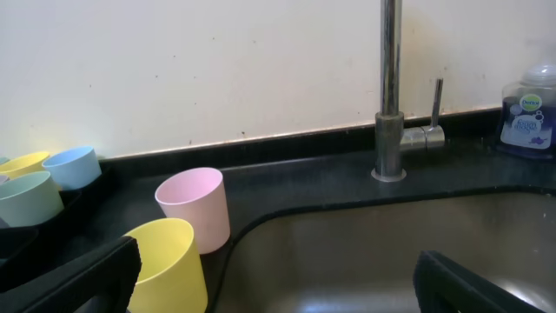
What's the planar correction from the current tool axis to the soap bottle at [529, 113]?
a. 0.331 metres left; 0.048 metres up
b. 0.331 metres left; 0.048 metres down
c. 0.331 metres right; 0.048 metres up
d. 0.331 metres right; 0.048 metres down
d
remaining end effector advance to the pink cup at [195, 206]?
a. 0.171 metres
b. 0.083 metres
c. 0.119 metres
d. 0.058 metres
a
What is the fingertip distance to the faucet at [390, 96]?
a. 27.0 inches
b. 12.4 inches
b
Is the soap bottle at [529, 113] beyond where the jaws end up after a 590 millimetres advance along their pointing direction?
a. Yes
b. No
b
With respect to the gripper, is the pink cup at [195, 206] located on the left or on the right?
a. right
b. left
b
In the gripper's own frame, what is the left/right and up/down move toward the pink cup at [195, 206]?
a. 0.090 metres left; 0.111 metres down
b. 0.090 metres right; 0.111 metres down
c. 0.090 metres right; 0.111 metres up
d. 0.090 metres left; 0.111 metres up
a
